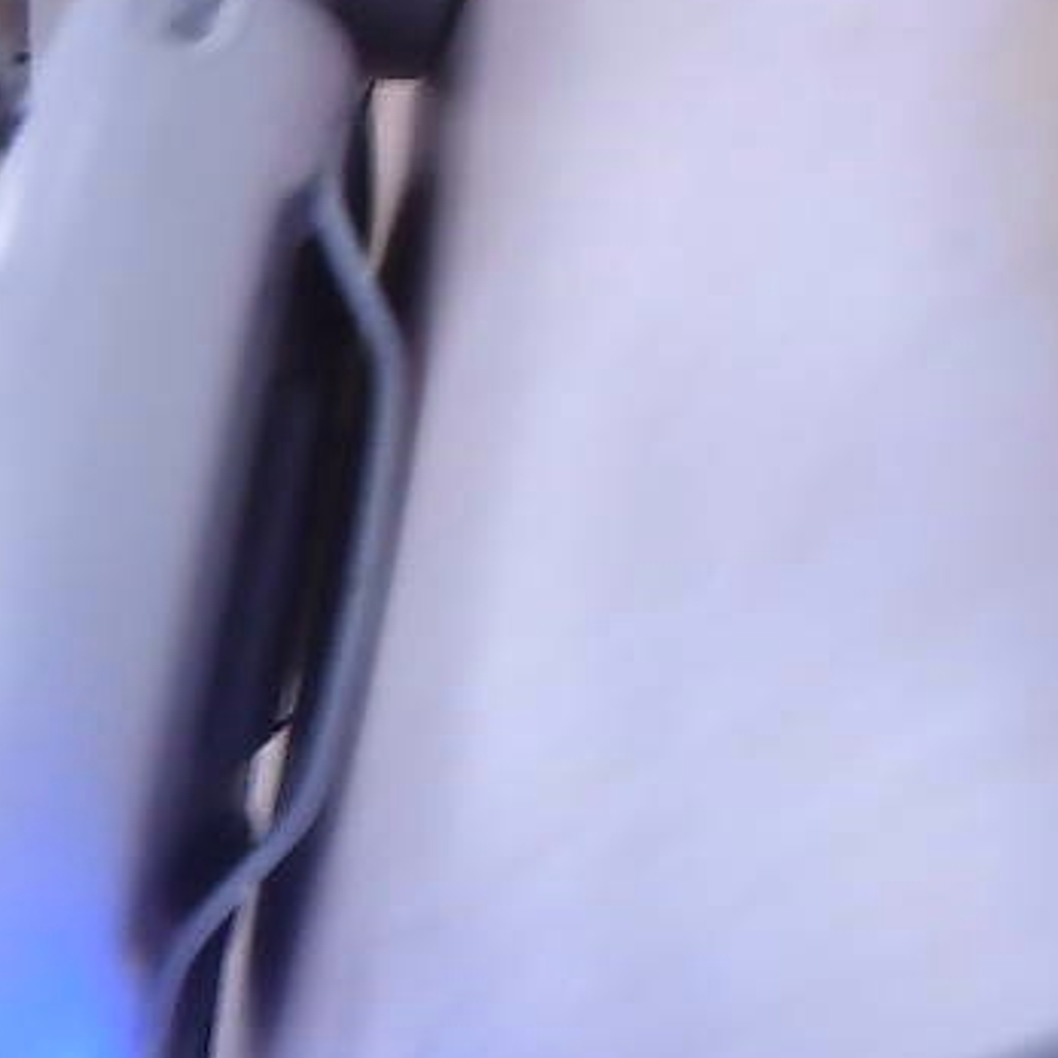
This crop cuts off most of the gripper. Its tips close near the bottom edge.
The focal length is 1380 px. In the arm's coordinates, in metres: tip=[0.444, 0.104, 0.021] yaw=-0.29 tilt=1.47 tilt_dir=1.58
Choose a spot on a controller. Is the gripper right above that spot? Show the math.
Controller: at (89, 586)
Spot straight below the gripper: (522, 1026)
Error right in the image ≈ -0.057 m
Error up in the image ≈ 0.064 m
Image right, in the arm's axes = (cos(yaw), sin(yaw)) = (cos(-0.29), sin(-0.29)) = (0.958, -0.286)
Image up, in the arm's axes = (-sin(yaw), cos(yaw)) = (0.286, 0.958)
Move = error right × image right + error up × image up = -0.057 × (0.958, -0.286) + 0.064 × (0.286, 0.958) = (-0.036, 0.078) m
New position = tip + move = (0.444, 0.104) + (-0.036, 0.078) = (0.408, 0.182) m
Distance to move = √((-0.036)² + 0.078²) = 0.086 m
Lined up (within 0.02 m)? 0.086 ≥ 0.02, so no
